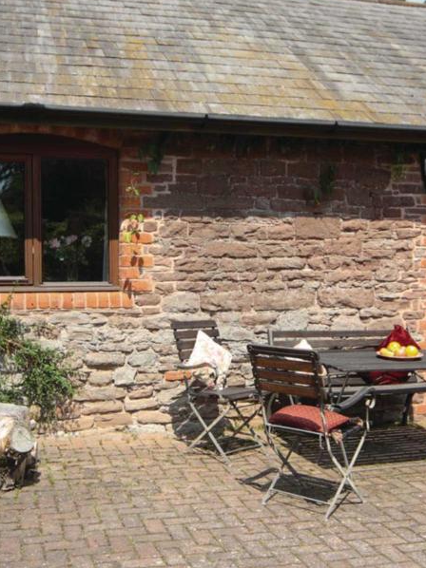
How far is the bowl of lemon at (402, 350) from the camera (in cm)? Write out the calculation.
Edges: (376, 352), (423, 352)
True size ≈ 36.5 cm
Size in the image = 423 − 376 = 47 px
Focal length ≈ 790 px
Distance = focal length × true size / size in the image = 790 × 36.5 / 47 = 613.5 cm
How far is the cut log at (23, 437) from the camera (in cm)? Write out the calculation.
Edges: (22, 425), (22, 453)
True size ≈ 19.3 cm
Size in the image = 453 − 425 = 28 px
Distance = focal length × true size / size in the image = 790 × 19.3 / 28 = 544.5 cm
